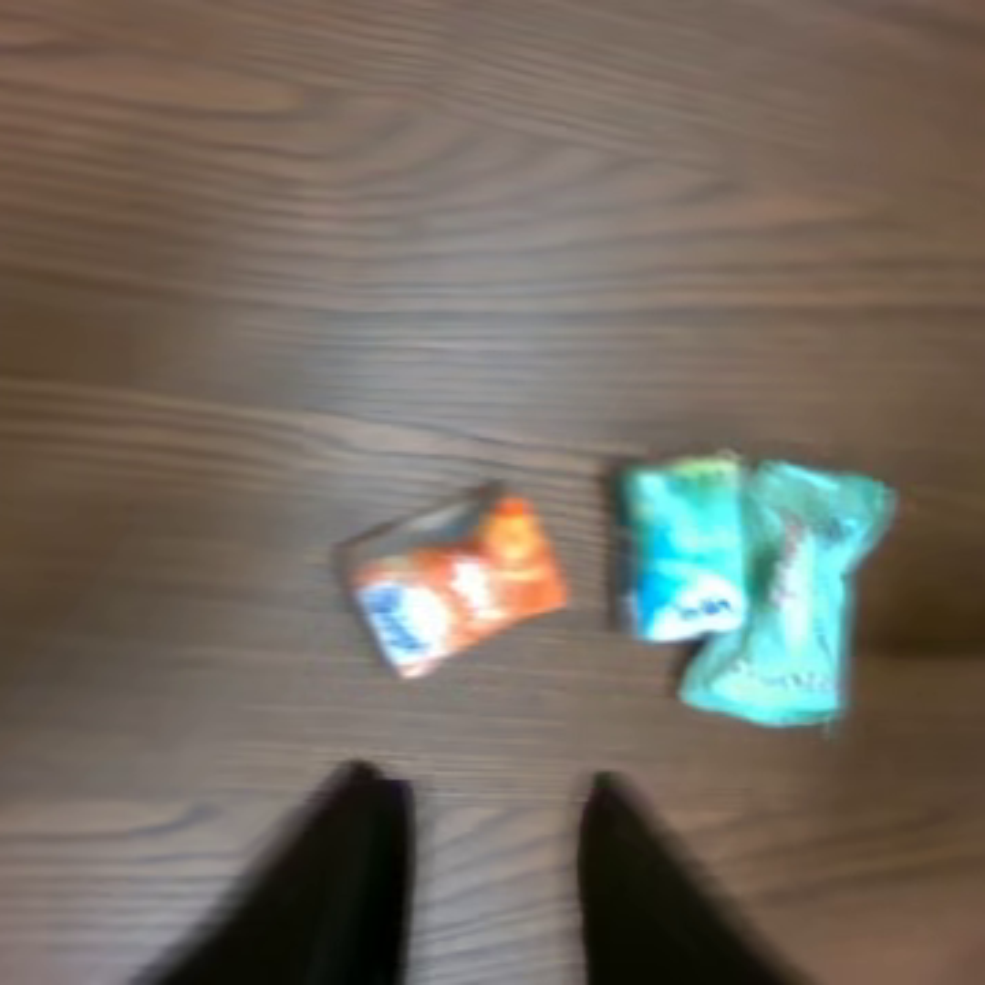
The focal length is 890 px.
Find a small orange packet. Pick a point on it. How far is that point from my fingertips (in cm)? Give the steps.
Where the fingertips would meet: pixel (474, 808), depth ~ 9.5 cm
Small orange packet: pixel (452, 573), depth ~ 33.7 cm
Ahead = object depth - fingertip depth = 33.7 - 9.5 = 24.2 cm
Right of the fingertips ~ -1.1 cm
Down from the fingertips ~ -0.4 cm
Straight-line distance = sqrt(ahead**2 + right**2 + down**2) = sqrt(24.2**2 + (-1.1)**2 + (-0.4)**2) = 24.2 cm
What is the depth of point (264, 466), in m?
0.349
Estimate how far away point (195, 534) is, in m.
0.346
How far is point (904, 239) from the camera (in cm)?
40.6
